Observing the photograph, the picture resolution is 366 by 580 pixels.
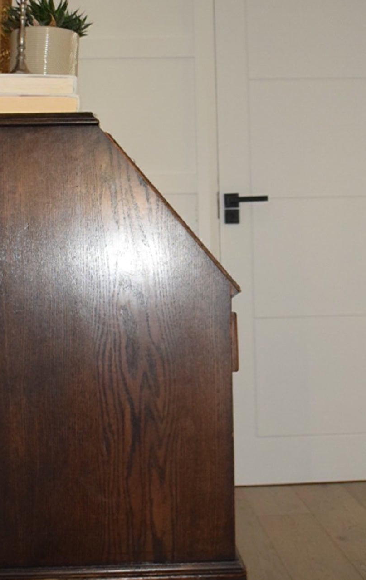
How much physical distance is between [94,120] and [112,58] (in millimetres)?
2033

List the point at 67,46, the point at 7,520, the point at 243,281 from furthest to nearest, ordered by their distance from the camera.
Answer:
the point at 243,281 > the point at 67,46 > the point at 7,520

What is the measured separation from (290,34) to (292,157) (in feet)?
1.52

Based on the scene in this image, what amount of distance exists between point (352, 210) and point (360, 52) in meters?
0.60

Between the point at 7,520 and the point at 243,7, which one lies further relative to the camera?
the point at 243,7

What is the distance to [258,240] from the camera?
3.26m

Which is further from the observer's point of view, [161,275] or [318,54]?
[318,54]

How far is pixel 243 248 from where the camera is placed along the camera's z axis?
10.7 feet

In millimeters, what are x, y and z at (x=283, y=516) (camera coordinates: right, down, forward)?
(336, 760, 2806)

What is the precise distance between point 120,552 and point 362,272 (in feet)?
7.25

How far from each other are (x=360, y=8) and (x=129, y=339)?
8.02 ft

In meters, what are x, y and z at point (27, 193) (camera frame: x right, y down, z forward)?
(-0.23, -0.14, 1.28)

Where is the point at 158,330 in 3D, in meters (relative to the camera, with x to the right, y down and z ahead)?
(-0.04, 0.06, 1.28)

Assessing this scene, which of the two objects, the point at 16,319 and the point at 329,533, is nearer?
the point at 16,319

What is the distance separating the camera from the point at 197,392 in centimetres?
128

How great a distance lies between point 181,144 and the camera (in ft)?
10.6

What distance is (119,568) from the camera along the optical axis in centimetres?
128

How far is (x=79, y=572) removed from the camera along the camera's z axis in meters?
1.28

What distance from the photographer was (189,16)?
324 centimetres

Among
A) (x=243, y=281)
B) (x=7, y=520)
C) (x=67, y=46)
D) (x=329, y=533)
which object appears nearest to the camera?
(x=7, y=520)

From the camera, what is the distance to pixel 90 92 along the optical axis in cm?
321

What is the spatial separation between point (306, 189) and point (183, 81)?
2.04 ft

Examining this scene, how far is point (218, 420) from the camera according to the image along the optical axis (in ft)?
4.21
